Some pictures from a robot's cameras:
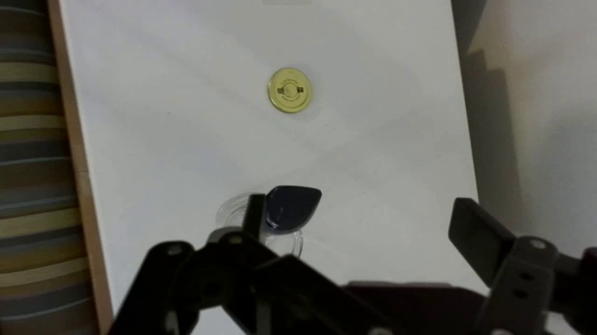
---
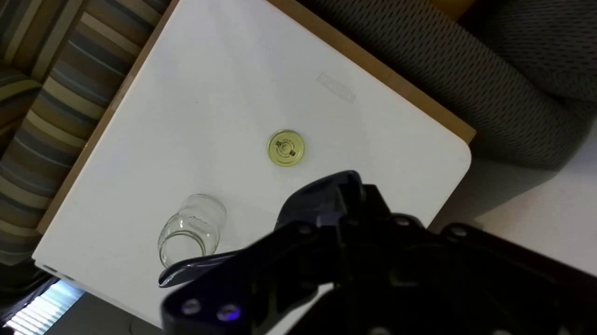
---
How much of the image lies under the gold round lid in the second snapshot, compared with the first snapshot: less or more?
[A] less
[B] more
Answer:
[A] less
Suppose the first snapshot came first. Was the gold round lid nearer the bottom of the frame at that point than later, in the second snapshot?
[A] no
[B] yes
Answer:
[A] no
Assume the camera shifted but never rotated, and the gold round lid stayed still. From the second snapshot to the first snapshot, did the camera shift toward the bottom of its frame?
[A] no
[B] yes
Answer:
[B] yes
